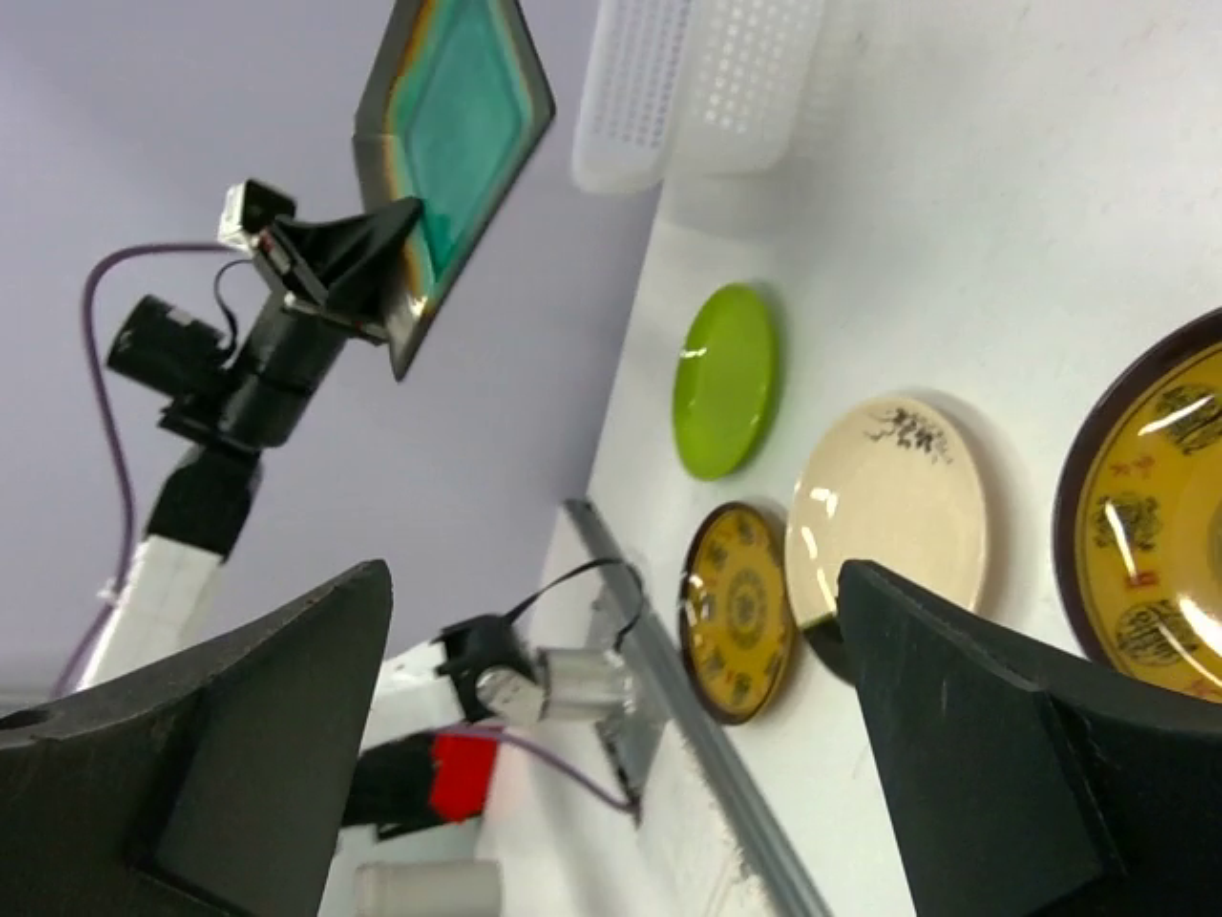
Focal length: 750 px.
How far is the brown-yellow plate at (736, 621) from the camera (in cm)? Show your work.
Physical size ≈ 14.6 cm
Edge pixels: (737, 503), (737, 723)
Size in pixels = 723 − 503 = 220 px
Distance = focal length × physical size ÷ size in pixels = 750 × 14.6 ÷ 220 = 49.8 cm
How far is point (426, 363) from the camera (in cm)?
82.4
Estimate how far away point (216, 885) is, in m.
0.085
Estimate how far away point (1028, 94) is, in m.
0.345
